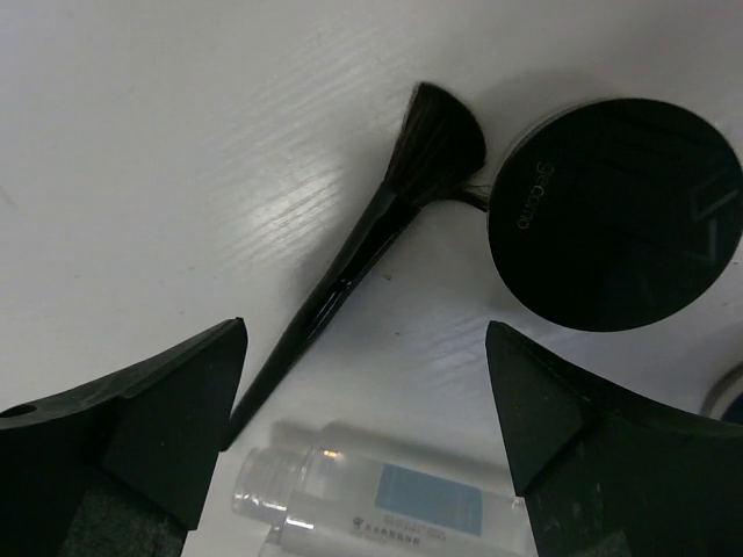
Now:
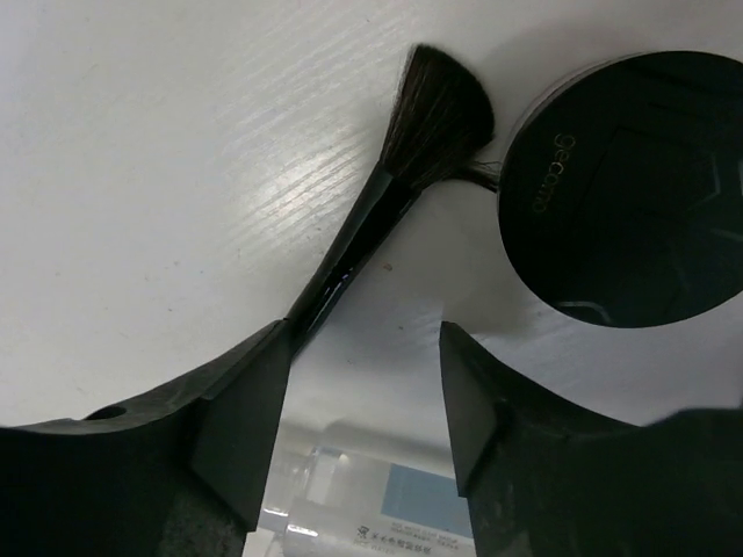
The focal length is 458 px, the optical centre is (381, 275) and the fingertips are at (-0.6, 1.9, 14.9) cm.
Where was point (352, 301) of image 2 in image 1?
[352, 308]
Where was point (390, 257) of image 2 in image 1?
[390, 267]
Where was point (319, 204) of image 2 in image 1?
[328, 218]
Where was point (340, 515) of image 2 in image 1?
[336, 509]
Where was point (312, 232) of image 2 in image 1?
[320, 243]
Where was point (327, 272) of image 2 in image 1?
[331, 280]
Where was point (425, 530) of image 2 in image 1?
[415, 522]
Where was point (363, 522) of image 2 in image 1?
[358, 514]
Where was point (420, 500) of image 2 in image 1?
[411, 495]
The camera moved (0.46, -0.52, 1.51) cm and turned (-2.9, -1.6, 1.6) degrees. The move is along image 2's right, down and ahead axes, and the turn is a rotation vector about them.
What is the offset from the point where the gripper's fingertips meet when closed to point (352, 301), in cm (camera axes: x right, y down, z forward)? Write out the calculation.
In image 1: (352, 308)
Lens distortion: small
Without the rotation = (352, 308) rotated by (2.9, 1.6, -1.6) degrees = (365, 285)
Parallax in y = 285 - 301 = -16 px
Pixels from centre = 285 - 275 = 10 px
Depth = (focal length * move down - pixels from centre * move ahead) / parallax = (458 * (-0.52) - 10 * 1.51) / (-16) = (-238.16 - 15.1) / (-16) = -253.26 / (-16) = 15.8 cm
Right of the camera = (x - centre x) * depth / focal length = (352 - 381) * 15.8 / 458 = -1.0 cm
Down from the camera = (y - centre y) * depth / focal length = (301 - 275) * 15.8 / 458 = 0.9 cm
From the fingertips = (right, down, depth) - fingertips = (-1.0, 0.9, 15.8) - (-0.6, 1.9, 14.9) = (-0.4, -1.0, 0.9) cm
Between the fingers? maybe
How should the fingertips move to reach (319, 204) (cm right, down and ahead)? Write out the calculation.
In image 1: (328, 218)
Lens distortion: small
Without the rotation = (328, 218) rotated by (2.9, 1.6, -1.6) degrees = (339, 196)
Parallax in x = 339 - 319 = 20 px
Pixels from centre = 339 - 381 = -42 px
Depth = (focal length * move right - pixels from centre * move ahead) / parallax = (458 * 0.46 - (-42) * 1.51) / 20 = (210.68 - (-63.42)) / 20 = 274.1 / 20 = 13.7 cm
Right of the camera = (x - centre x) * depth / focal length = (319 - 381) * 13.7 / 458 = -1.9 cm
Down from the camera = (y - centre y) * depth / focal length = (204 - 275) * 13.7 / 458 = -2.1 cm
From the fingertips = (right, down, depth) - fingertips = (-1.9, -2.1, 13.7) - (-0.6, 1.9, 14.9) = (-1.3, -4.0, -1.2) cm
Between the fingers? no
